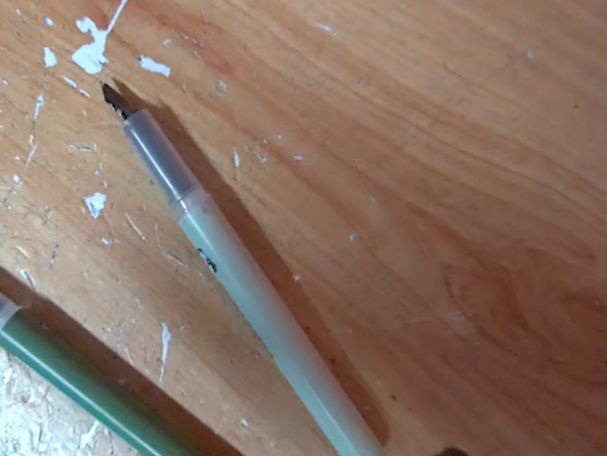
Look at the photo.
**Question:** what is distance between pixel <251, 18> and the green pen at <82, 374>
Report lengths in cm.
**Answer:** 11.0cm

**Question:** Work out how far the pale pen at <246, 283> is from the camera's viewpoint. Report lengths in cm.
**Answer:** 14.8cm

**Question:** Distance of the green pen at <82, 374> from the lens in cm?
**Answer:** 14.6cm

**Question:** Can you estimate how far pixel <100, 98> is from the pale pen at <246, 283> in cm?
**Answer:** 6.9cm

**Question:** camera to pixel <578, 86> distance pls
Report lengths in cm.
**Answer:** 16.4cm

